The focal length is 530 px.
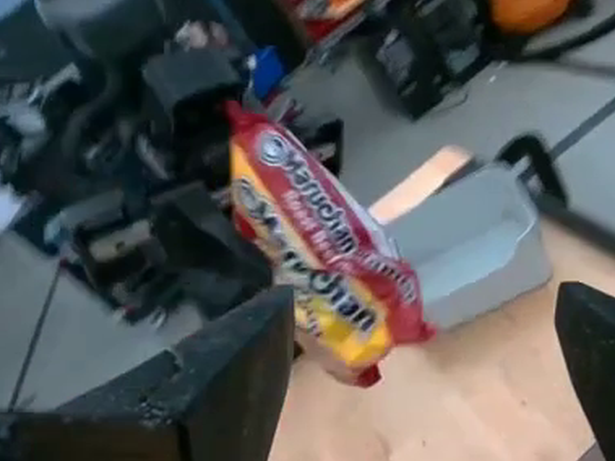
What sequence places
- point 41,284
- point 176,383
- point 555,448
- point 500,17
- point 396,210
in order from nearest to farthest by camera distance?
point 176,383, point 555,448, point 396,210, point 500,17, point 41,284

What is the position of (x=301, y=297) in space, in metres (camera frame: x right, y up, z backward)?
(-0.002, -0.029, -0.232)

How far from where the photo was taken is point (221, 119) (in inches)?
12.48

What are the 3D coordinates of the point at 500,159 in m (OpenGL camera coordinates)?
(0.256, 0.093, -0.664)

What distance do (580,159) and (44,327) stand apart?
3.599m

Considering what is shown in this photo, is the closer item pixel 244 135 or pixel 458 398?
pixel 244 135

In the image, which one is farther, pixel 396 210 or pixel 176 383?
pixel 396 210

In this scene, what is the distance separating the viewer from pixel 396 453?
1.644 feet

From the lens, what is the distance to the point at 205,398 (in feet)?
0.216

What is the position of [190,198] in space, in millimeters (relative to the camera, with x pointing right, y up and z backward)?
(-63, 18, -300)

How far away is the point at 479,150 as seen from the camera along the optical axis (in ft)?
7.703

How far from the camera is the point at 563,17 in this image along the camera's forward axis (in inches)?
105.14

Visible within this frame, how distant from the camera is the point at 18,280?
5.134 m

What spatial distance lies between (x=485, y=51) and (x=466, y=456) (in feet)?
9.387

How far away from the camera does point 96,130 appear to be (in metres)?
0.373

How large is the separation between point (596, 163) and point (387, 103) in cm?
158.8

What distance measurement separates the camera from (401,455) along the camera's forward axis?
1.635 ft

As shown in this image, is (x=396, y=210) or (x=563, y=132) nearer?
(x=396, y=210)

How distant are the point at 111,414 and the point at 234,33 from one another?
4.662m

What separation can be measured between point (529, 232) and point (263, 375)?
46.4cm

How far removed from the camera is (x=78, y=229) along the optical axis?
293 mm

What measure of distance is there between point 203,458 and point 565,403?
1.478 feet

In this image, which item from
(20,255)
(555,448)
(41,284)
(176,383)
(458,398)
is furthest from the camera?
(20,255)
